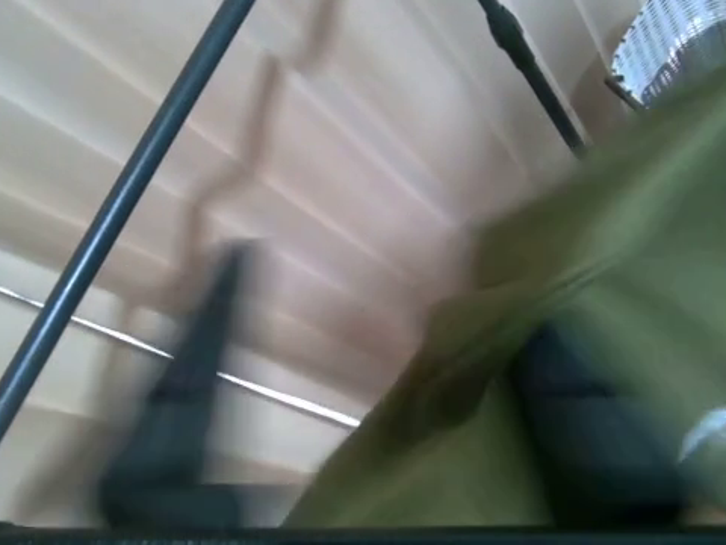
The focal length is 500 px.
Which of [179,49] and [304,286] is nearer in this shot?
[179,49]

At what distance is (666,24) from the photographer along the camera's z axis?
1.059 m

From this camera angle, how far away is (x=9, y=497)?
1.711ft

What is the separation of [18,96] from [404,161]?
57.0cm

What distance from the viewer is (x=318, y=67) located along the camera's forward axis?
698 mm

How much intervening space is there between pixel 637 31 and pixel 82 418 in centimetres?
117.6

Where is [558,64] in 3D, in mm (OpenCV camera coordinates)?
(392, -420, 1039)

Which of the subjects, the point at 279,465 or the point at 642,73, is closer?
the point at 279,465

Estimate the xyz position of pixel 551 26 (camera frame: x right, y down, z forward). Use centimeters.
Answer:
(36.3, -47.8, 99.9)

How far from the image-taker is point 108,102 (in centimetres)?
52.7

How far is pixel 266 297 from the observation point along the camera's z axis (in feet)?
2.426

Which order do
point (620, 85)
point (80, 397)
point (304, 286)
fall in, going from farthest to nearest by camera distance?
point (620, 85), point (304, 286), point (80, 397)

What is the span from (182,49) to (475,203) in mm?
630

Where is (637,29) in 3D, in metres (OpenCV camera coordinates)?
(0.529, -0.471, 1.010)

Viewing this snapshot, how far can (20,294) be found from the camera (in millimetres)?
487

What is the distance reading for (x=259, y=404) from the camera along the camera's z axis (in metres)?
0.736

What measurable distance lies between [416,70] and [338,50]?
162 mm

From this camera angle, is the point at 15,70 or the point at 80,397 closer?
the point at 15,70

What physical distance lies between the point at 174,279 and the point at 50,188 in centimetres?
19.9

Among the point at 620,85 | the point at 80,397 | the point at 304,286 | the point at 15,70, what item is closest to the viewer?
the point at 15,70

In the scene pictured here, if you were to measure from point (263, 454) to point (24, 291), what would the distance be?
47.0cm

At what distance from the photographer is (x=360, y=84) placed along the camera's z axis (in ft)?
2.520

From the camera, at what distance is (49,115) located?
1.591ft
